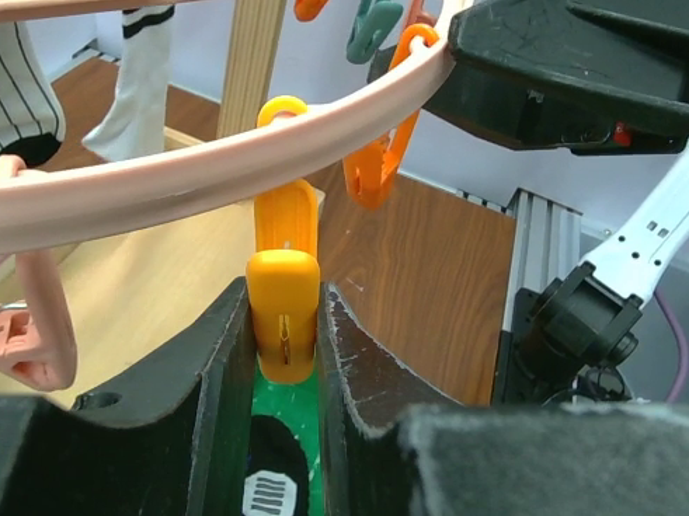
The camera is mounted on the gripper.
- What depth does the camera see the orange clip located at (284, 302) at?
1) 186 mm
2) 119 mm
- 2
